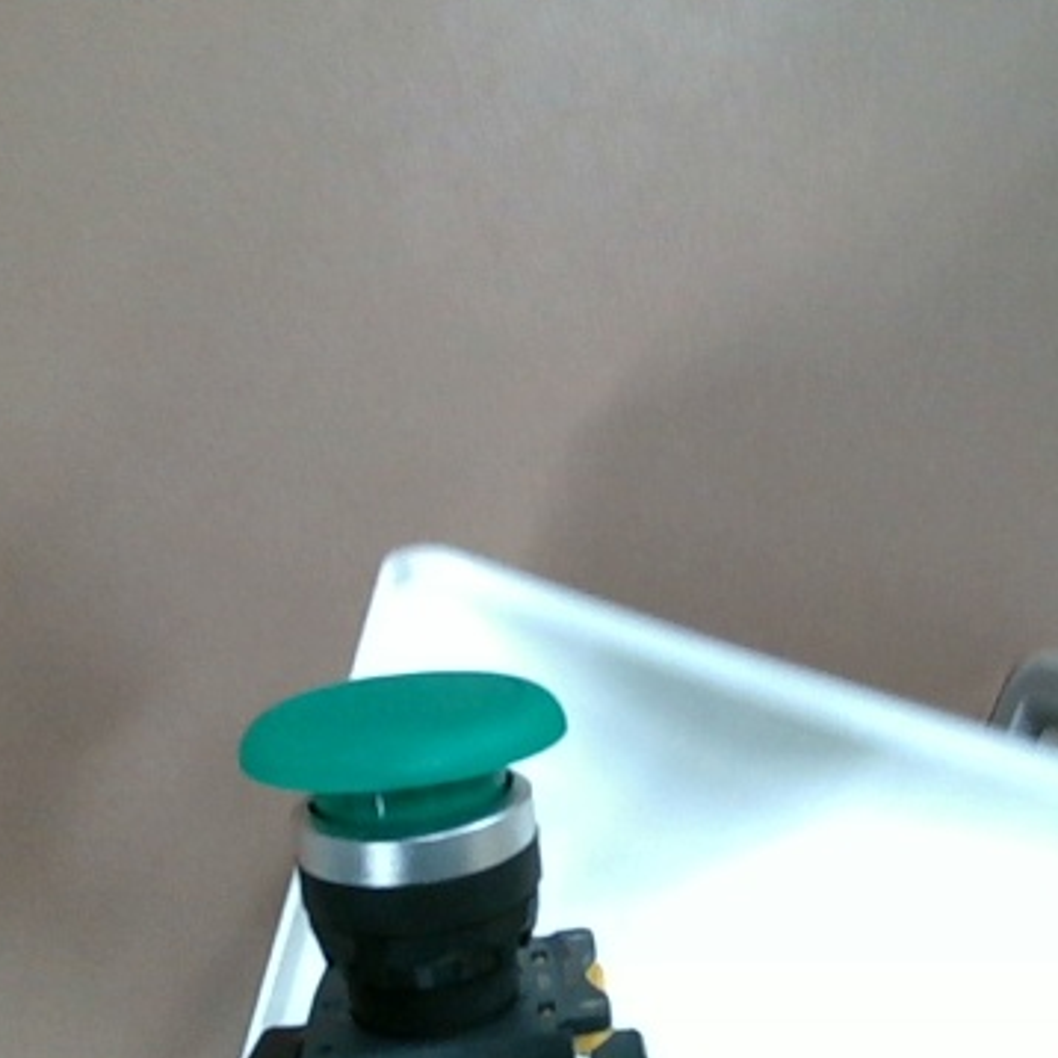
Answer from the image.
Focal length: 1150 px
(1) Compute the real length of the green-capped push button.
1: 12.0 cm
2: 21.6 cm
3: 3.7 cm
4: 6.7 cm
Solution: 3
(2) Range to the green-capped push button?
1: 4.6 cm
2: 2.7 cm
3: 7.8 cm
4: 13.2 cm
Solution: 4
